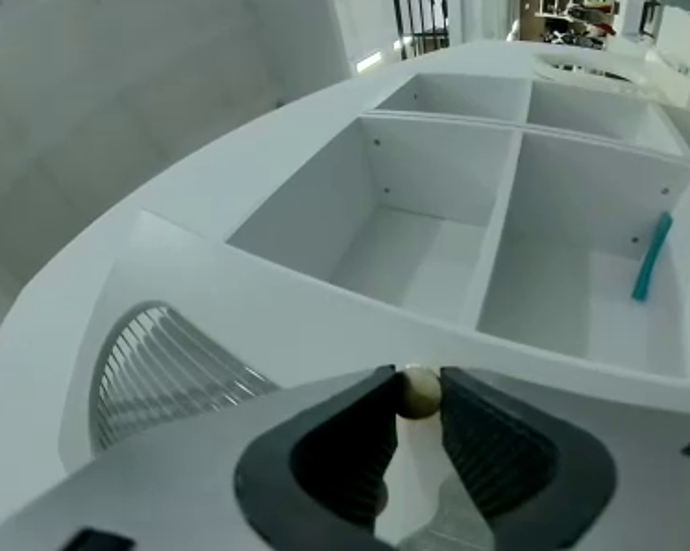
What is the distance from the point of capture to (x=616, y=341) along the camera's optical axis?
0.331 metres

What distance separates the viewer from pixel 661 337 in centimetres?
27.7

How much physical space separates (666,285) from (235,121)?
17.506 feet

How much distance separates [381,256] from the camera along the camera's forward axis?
588 mm

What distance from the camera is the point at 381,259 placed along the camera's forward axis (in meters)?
0.583

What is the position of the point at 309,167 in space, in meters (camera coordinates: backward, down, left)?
(-0.448, -0.177, 0.063)

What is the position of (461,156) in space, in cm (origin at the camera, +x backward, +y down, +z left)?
(-44.6, -21.7, -20.7)

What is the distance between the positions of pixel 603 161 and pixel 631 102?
11.88 inches

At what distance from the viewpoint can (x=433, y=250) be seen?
1.826ft

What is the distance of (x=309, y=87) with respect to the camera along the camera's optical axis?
4644 mm

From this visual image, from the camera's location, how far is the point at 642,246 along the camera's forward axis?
349 millimetres

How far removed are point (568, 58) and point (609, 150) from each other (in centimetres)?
151.2

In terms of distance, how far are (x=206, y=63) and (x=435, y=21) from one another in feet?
12.510

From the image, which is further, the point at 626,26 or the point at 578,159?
the point at 626,26

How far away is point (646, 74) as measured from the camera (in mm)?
699

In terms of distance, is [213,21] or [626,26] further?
[213,21]
